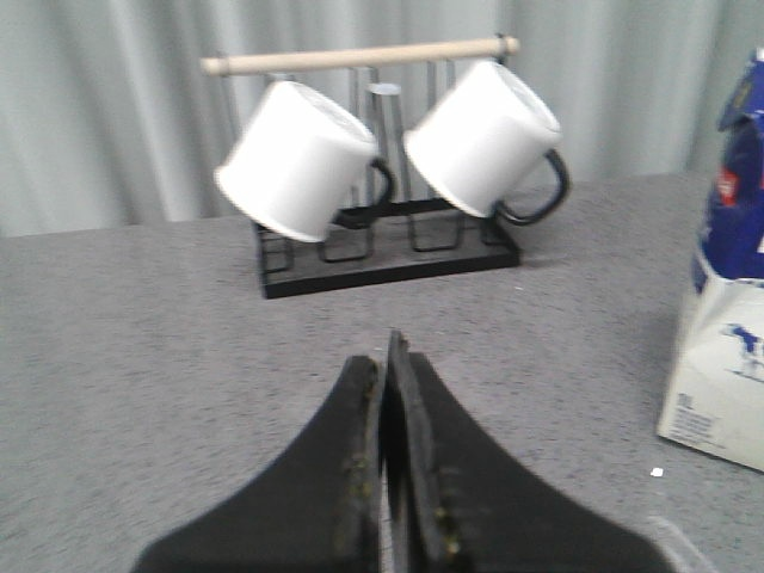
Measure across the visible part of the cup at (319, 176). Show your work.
True size ≈ 12.5 cm
Edges: (245, 129), (379, 215)
Size in pixels = √((379 - 245)² + (215 - 129)²) = 159 px
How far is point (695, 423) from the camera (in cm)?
32.3
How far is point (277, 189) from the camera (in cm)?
40.7
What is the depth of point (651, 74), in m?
0.660
